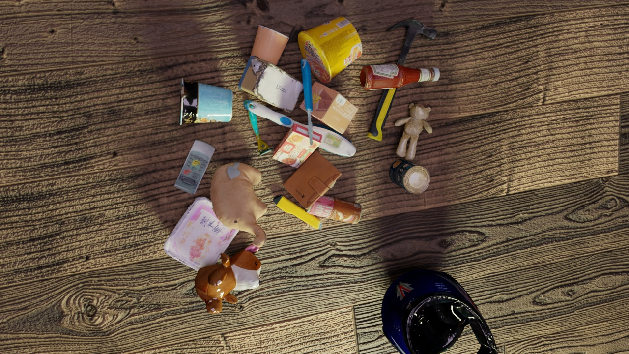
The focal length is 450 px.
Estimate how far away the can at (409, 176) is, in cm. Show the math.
Edges: (389, 168), (429, 184)
True size ≈ 11.5 cm
Size in the image = √((429 - 389)² + (184 - 168)²) = 43 px
Distance from the camera = focal length × true size / size in the image = 450 × 11.5 / 43 = 120.3 cm
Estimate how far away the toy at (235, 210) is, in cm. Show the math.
Edges: (241, 162), (255, 246)
True size ≈ 20.8 cm
Size in the image = √((255 - 241)² + (246 - 162)²) = 85 px
Distance from the camera = focal length × true size / size in the image = 450 × 20.8 / 85 = 110.1 cm
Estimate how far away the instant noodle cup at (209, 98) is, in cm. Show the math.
Edges: (180, 101), (232, 101)
True size ≈ 12.4 cm
Size in the image = 232 - 180 = 52 px
Distance from the camera = focal length × true size / size in the image = 450 × 12.4 / 52 = 107.3 cm
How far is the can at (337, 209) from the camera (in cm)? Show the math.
Edges: (309, 206), (361, 216)
True size ≈ 14.0 cm
Size in the image = √((361 - 309)² + (216 - 206)²) = 53 px
Distance from the camera = focal length × true size / size in the image = 450 × 14.0 / 53 = 118.9 cm
